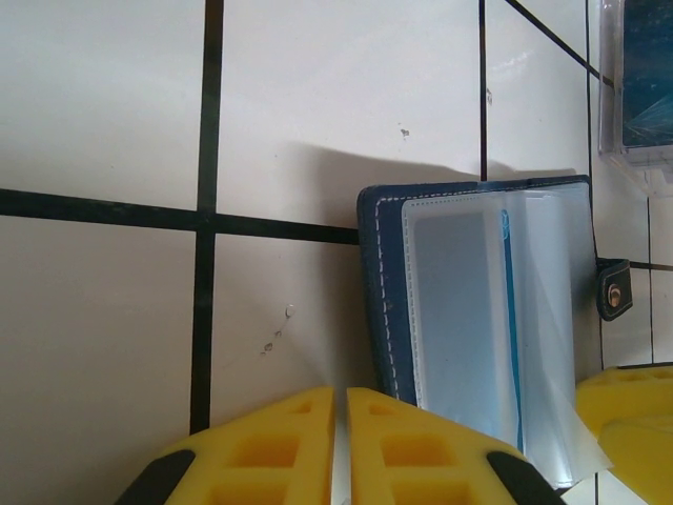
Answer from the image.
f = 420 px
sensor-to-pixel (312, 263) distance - 9.8 cm
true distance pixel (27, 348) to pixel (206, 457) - 3.2 cm
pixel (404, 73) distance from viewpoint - 12.1 cm
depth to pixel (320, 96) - 10.1 cm
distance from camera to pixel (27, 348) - 6.3 cm
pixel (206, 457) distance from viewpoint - 6.3 cm
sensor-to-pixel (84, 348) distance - 6.8 cm
